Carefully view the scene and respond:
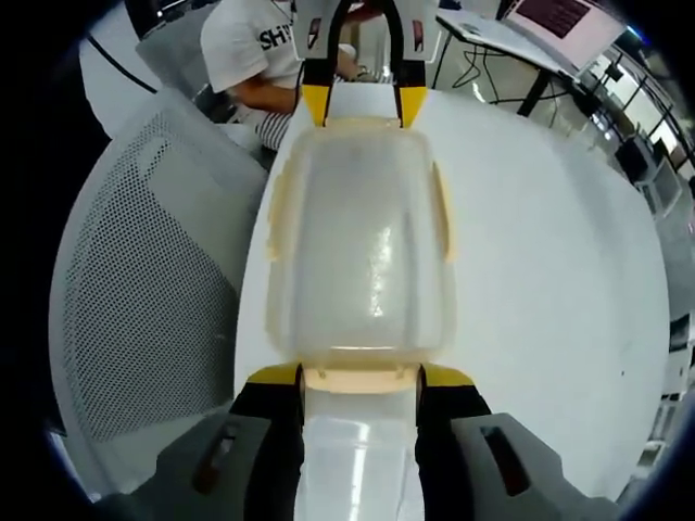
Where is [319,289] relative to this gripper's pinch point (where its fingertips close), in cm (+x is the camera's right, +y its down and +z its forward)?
(-3.8, -3.7, 3.5)

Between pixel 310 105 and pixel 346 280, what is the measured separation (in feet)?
0.45

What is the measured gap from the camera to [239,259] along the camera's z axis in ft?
0.77

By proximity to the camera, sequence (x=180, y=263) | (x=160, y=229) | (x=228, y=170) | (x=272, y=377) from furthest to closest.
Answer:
(x=228, y=170) → (x=180, y=263) → (x=160, y=229) → (x=272, y=377)

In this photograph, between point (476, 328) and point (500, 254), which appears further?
point (500, 254)

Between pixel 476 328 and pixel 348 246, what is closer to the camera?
pixel 348 246

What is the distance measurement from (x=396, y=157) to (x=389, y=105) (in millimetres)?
173

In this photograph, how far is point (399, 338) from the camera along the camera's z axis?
15.4 cm

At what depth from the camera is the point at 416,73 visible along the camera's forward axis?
0.12 metres

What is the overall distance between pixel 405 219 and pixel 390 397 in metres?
0.15

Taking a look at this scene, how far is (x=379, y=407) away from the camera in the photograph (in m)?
0.17

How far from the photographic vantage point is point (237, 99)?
433 mm

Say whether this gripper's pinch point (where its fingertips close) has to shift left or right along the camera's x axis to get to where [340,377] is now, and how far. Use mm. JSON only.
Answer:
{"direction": "left", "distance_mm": 20}

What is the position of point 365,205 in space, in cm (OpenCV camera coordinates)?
(0.7, -4.6, 18.0)

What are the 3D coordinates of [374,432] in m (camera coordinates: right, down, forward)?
(0.016, 0.153, 0.167)

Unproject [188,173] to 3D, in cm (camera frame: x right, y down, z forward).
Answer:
(-16.0, -8.6, 16.3)

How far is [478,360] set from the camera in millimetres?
184

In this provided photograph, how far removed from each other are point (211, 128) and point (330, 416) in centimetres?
30.2

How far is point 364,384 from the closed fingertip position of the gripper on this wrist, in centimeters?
2.2

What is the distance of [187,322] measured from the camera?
0.18 m

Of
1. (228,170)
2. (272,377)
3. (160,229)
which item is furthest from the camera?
(228,170)

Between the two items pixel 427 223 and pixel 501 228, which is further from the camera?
pixel 501 228

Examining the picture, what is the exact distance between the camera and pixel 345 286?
0.536ft

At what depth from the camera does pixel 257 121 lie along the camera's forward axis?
0.50m

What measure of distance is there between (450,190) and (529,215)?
117mm

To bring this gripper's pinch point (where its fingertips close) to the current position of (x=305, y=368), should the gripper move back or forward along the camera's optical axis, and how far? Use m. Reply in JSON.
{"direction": "back", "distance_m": 0.021}

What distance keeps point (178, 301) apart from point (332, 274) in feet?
0.51
